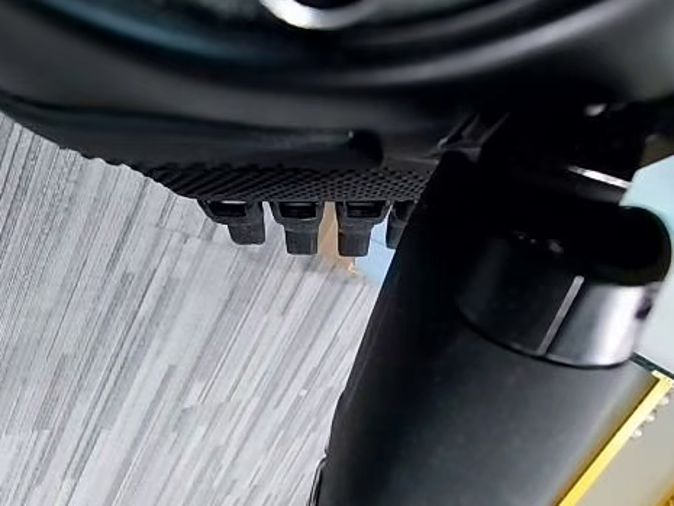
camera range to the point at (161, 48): 5 cm
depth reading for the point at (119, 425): 92 cm
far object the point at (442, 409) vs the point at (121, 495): The point at (121, 495)
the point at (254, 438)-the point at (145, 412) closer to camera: The point at (145, 412)
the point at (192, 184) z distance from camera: 9 cm
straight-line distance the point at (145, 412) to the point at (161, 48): 106 cm
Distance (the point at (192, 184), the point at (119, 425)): 100 cm
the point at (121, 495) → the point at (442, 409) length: 124 cm
